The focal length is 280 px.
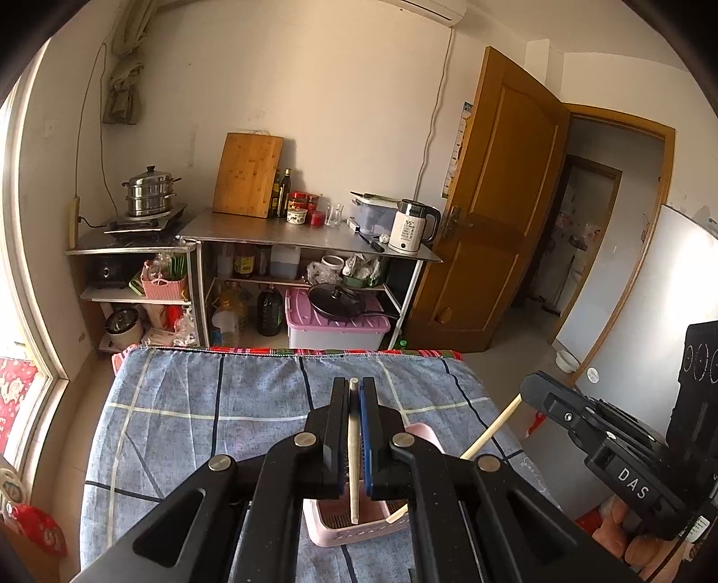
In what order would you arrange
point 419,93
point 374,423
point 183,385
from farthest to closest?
point 419,93 → point 183,385 → point 374,423

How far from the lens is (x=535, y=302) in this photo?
306.6cm

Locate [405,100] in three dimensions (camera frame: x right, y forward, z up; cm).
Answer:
(28.7, 120.4, 122.0)

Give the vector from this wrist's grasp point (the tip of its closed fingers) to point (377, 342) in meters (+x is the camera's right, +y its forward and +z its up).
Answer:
(0.118, 1.340, -0.119)

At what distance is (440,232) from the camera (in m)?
1.342

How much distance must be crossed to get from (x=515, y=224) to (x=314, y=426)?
175.6 centimetres

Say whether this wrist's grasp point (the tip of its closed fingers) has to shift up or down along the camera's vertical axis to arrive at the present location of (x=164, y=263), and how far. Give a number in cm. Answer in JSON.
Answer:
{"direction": "up", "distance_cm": 26.3}

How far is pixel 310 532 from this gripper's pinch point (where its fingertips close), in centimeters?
29.0

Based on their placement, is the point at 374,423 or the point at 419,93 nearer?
the point at 374,423

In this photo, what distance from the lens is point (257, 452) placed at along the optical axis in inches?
13.98

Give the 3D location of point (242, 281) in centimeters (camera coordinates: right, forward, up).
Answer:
(-62.0, 142.7, 18.0)

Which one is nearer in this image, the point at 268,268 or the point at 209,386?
the point at 209,386

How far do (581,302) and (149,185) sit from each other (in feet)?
11.258

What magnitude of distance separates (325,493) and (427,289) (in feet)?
5.038

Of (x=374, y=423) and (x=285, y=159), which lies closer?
(x=374, y=423)

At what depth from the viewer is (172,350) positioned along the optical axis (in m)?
0.472

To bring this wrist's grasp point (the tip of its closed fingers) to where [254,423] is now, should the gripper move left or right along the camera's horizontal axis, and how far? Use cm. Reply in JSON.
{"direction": "left", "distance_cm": 16.4}

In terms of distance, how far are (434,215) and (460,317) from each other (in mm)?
809

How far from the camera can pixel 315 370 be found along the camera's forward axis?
0.534m

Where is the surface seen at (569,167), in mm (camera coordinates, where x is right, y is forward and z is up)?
(2425, 2085, 1661)

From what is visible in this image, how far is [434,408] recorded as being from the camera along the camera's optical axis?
1.676ft

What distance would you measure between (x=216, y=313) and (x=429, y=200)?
4.674 feet

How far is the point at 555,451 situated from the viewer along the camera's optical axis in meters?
0.782

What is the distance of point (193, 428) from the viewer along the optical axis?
0.357 metres

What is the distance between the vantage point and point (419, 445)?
0.077 metres

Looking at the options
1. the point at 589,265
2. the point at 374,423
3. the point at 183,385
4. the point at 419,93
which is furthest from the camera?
the point at 589,265

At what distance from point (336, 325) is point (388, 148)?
3.417 feet
